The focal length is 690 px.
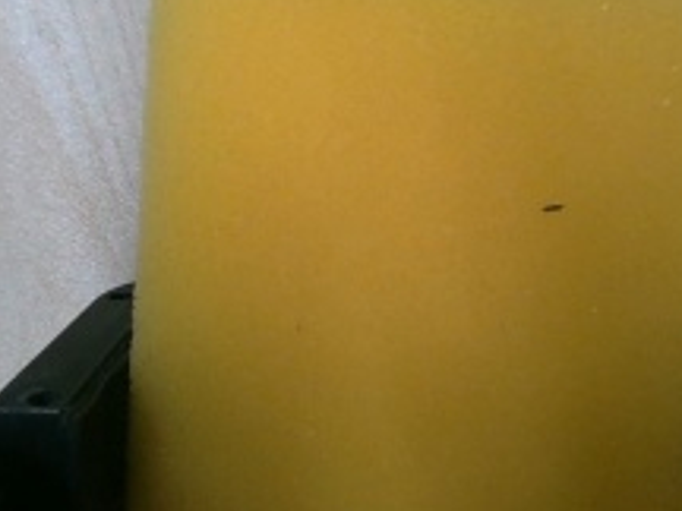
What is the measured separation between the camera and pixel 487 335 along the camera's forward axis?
0.196 feet

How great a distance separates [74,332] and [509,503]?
50 millimetres

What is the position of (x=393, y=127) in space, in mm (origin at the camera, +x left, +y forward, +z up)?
(-4, 59, 11)

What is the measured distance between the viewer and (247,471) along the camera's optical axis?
0.06 meters

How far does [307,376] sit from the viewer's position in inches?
2.38

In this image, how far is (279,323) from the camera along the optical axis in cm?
6.0

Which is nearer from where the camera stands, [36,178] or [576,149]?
[576,149]

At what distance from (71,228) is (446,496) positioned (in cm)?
7.2

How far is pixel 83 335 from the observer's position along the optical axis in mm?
76

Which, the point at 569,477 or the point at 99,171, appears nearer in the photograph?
the point at 569,477

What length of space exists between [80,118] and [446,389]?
2.91 inches

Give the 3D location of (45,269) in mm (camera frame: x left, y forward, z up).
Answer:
(45, 106, -2)

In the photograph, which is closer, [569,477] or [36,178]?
[569,477]

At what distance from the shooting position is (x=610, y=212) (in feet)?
0.20

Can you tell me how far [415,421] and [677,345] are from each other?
25 mm

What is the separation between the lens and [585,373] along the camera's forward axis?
6.0 centimetres

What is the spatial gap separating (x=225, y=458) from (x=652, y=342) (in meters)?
0.04

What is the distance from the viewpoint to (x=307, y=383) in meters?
0.06

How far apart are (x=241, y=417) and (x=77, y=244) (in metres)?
0.06

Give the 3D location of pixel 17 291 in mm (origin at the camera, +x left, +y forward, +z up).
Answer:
(50, 106, -6)

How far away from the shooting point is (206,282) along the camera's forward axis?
6.1cm
